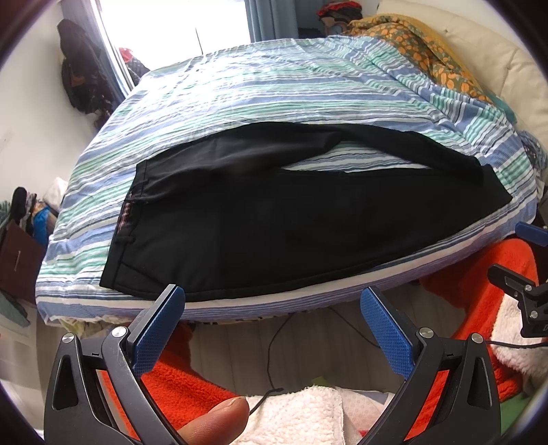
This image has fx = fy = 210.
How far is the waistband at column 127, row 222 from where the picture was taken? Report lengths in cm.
36.9 cm.
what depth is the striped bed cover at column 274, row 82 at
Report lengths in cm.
70.1 cm.
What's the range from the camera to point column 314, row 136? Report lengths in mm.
438 mm.
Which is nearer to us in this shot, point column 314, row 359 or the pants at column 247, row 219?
The pants at column 247, row 219.
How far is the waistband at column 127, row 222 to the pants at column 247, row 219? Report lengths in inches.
10.3 in.
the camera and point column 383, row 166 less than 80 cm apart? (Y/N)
Y.
